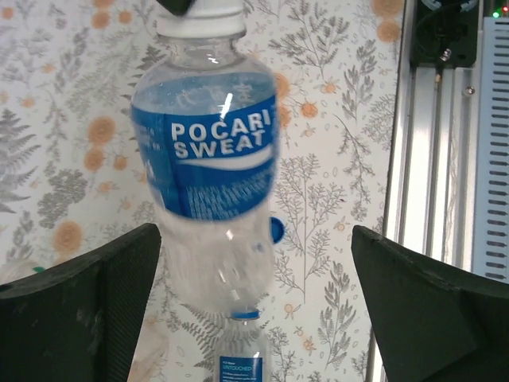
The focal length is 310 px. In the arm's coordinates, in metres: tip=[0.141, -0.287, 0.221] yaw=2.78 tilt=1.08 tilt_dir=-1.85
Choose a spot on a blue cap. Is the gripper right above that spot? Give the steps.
Blue cap: at (276, 224)
Where the gripper would land: (284, 246)
Offset right in the image ≈ -0.008 m
Offset up in the image ≈ 0.025 m
Image right, in the arm's axes = (cos(yaw), sin(yaw)) = (cos(2.78), sin(2.78)) = (-0.935, 0.354)
Image up, in the arm's axes = (-sin(yaw), cos(yaw)) = (-0.354, -0.935)
Move = offset right × image right + offset up × image up = -0.008 × (-0.935, 0.354) + 0.025 × (-0.354, -0.935) = (-0.001, -0.026) m
Target = tip + move = (0.141, -0.287) + (-0.001, -0.026) = (0.140, -0.313) m
Distance to move = √((-0.001)² + (-0.026)²) = 0.026 m
Lined up (within 0.02 m)? 0.026 ≥ 0.02, so no
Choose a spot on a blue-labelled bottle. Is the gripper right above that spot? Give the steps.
Blue-labelled bottle: at (242, 348)
Where the gripper would land: (284, 246)
Offset right in the image ≈ -0.043 m
Offset up in the image ≈ -0.104 m
Image right, in the arm's axes = (cos(yaw), sin(yaw)) = (cos(2.78), sin(2.78)) = (-0.935, 0.354)
Image up, in the arm's axes = (-sin(yaw), cos(yaw)) = (-0.354, -0.935)
Move = offset right × image right + offset up × image up = -0.043 × (-0.935, 0.354) + (-0.104) × (-0.354, -0.935) = (0.077, 0.082) m
Target = tip + move = (0.141, -0.287) + (0.077, 0.082) = (0.218, -0.205) m
Distance to move = √(0.077² + 0.082²) = 0.112 m
Lined up (within 0.02 m)? 0.112 ≥ 0.02, so no
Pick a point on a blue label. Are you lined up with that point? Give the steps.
Blue label: at (235, 369)
Where the gripper would land: (284, 246)
Offset right in the image ≈ -0.042 m
Offset up in the image ≈ -0.114 m
Image right, in the arm's axes = (cos(yaw), sin(yaw)) = (cos(2.78), sin(2.78)) = (-0.935, 0.354)
Image up, in the arm's axes = (-sin(yaw), cos(yaw)) = (-0.354, -0.935)
Move = offset right × image right + offset up × image up = -0.042 × (-0.935, 0.354) + (-0.114) × (-0.354, -0.935) = (0.080, 0.092) m
Target = tip + move = (0.141, -0.287) + (0.080, 0.092) = (0.221, -0.195) m
Distance to move = √(0.080² + 0.092²) = 0.122 m
Lined up (within 0.02 m)? 0.122 ≥ 0.02, so no
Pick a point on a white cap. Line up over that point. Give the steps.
White cap: at (211, 19)
Where the gripper would land: (284, 246)
Offset right in the image ≈ -0.031 m
Offset up in the image ≈ 0.137 m
Image right, in the arm's axes = (cos(yaw), sin(yaw)) = (cos(2.78), sin(2.78)) = (-0.935, 0.354)
Image up, in the arm's axes = (-sin(yaw), cos(yaw)) = (-0.354, -0.935)
Move = offset right × image right + offset up × image up = -0.031 × (-0.935, 0.354) + 0.137 × (-0.354, -0.935) = (-0.020, -0.139) m
Target = tip + move = (0.141, -0.287) + (-0.020, -0.139) = (0.121, -0.426) m
Distance to move = √((-0.020)² + (-0.139)²) = 0.140 m
Already lined up (within 0.02 m)? 0.140 ≥ 0.02, so no
